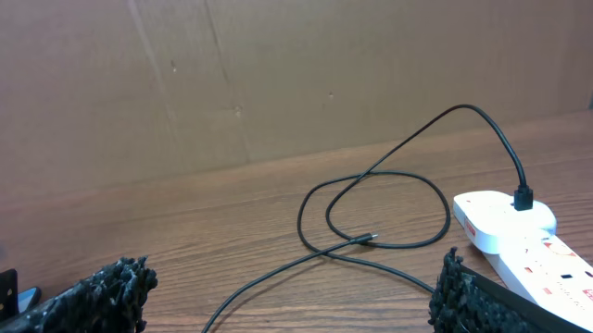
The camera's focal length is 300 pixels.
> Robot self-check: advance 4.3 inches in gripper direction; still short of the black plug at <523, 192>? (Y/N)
Y.
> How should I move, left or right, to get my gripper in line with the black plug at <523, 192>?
Pretty sure it's right.
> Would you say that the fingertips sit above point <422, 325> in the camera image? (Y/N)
Y.
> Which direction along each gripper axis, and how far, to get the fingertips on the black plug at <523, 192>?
It's 8.2 inches to the right, 2.5 inches down and 6.6 inches forward.
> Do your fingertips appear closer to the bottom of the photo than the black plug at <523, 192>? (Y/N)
Y.
